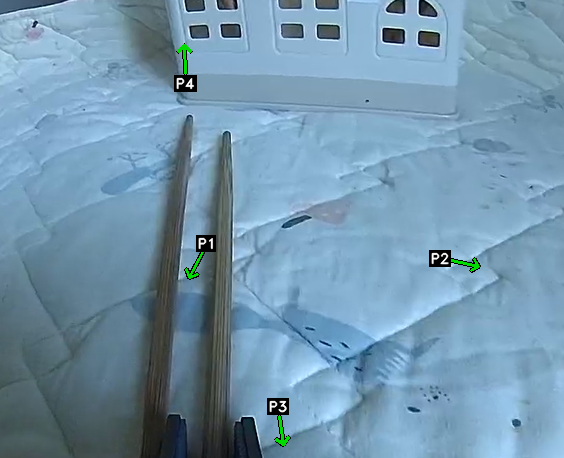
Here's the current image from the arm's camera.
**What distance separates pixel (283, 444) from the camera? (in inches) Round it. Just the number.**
5

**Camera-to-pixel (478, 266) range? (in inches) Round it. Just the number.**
7

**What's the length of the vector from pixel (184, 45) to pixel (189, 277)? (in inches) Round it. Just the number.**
8

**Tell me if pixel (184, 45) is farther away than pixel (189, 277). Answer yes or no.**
Yes.

